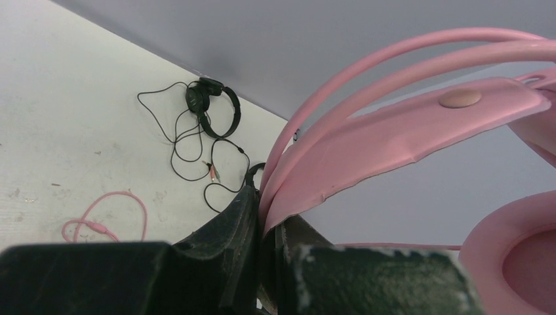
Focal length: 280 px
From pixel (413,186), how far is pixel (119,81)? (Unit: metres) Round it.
Estimated: 0.82 metres.
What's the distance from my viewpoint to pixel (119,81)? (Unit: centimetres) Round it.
About 62 centimetres from the camera.
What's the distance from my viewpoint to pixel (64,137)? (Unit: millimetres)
515 millimetres from the camera.
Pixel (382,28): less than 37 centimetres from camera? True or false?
False.
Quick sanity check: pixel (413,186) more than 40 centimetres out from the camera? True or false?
True.
